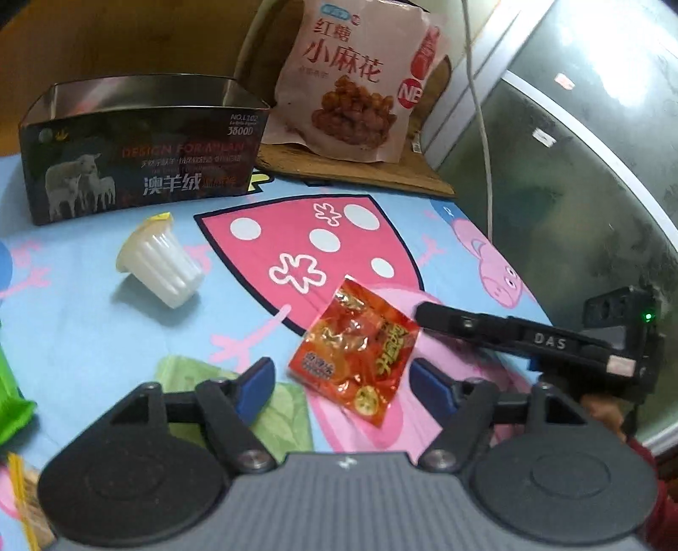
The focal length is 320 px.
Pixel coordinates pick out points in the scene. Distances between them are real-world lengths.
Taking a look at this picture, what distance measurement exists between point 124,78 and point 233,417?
1.083 feet

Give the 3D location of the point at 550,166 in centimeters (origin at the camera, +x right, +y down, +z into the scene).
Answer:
(34.6, -21.7, 42.8)

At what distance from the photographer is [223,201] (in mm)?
247

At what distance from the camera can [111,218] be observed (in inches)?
7.26

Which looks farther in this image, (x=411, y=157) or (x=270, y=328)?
(x=411, y=157)

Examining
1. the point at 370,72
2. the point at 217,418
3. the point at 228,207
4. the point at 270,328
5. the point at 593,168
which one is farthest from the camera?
the point at 593,168

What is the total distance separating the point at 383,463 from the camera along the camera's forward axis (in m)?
0.061

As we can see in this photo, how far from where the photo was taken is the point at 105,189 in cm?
17.3

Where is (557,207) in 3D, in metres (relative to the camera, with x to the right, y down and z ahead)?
(0.357, -0.148, 0.440)

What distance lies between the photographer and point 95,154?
0.489ft

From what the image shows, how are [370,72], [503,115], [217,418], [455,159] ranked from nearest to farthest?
[217,418] → [370,72] → [503,115] → [455,159]

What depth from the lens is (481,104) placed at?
19.03 inches

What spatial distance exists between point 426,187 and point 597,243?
12.05 inches

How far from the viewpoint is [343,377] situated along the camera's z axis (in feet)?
0.580

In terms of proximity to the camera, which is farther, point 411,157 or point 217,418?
point 411,157

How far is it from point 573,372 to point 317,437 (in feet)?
0.588

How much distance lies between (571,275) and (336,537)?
1.851ft

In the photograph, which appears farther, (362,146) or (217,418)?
(362,146)

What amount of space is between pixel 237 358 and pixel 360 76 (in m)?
0.329

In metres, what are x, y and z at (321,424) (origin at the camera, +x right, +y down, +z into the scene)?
(-0.014, 0.072, 0.166)

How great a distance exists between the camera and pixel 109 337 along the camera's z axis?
5.47 inches

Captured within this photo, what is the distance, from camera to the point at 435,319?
23.7 cm

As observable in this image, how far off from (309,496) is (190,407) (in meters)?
0.053
